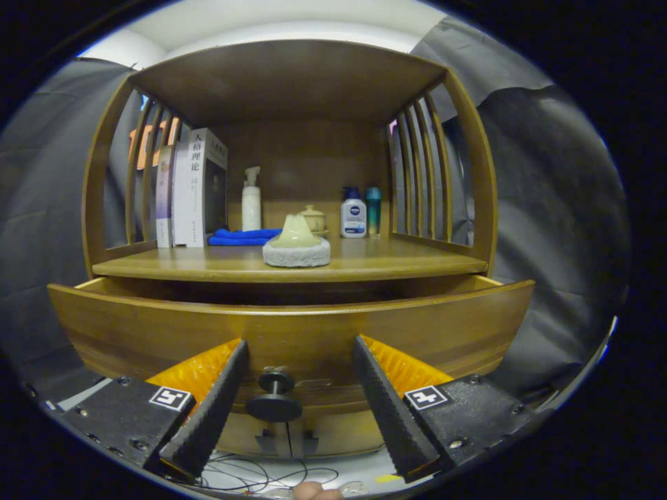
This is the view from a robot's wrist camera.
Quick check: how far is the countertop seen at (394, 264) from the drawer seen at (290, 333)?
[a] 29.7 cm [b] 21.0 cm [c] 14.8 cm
c
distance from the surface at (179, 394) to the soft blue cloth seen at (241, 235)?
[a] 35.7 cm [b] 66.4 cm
a
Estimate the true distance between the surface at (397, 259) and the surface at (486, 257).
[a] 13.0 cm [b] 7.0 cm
a
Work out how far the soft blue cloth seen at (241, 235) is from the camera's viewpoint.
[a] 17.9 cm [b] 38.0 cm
b
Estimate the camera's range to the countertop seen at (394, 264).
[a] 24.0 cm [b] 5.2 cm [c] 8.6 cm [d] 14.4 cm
a
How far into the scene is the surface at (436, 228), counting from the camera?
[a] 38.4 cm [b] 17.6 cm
a
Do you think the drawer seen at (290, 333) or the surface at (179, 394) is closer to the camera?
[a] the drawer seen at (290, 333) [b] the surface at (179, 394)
b
